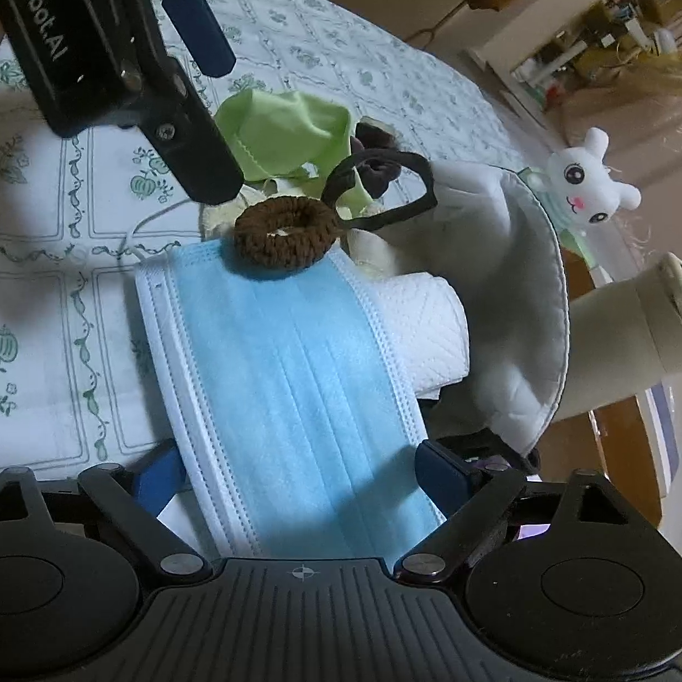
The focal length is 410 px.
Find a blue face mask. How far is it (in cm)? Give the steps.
Position in the image: (292, 406)
Opposite edges: (177, 440), (401, 370)
Size in the image = √((401 − 177)² + (440 − 370)²) = 235 px
Real size ≈ 7.5 cm
Depth = focal length × real size ÷ size in the image = 410 × 7.5 ÷ 235 = 13.1 cm
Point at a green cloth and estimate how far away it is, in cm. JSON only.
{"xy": [274, 135], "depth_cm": 17.5}
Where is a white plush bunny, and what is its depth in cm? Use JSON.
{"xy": [583, 197], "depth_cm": 41.6}
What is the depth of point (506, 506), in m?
0.08
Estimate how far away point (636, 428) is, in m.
0.35
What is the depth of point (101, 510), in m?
0.07
